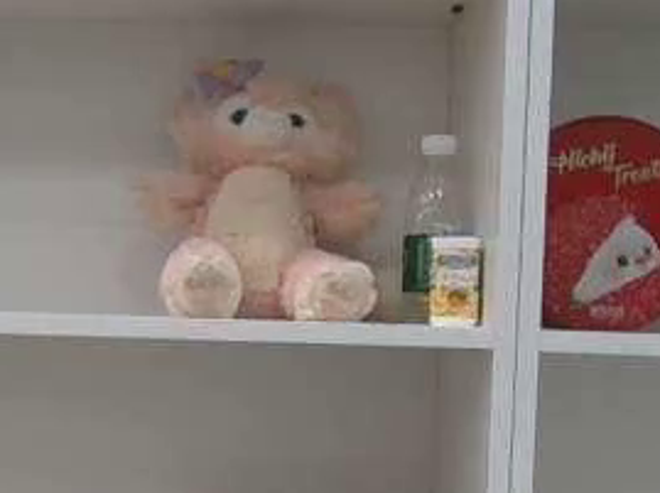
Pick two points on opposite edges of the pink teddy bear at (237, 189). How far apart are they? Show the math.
True span ≈ 21.5 cm
Edge pixels: (148, 188), (374, 193)
Span in pixels = √((374 − 148)² + (193 − 188)²) = 226 px
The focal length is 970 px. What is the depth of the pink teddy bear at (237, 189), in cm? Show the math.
Distance from the camera = focal length × true span ÷ span in pixels = 970 × 21.5 ÷ 226 = 92.3 cm
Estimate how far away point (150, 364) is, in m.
1.037
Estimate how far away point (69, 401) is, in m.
1.041
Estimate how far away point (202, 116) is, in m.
0.950
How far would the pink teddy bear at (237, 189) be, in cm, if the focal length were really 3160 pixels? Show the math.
Distance from the camera = focal length × true span ÷ span in pixels = 3160 × 21.5 ÷ 226 = 300.6 cm
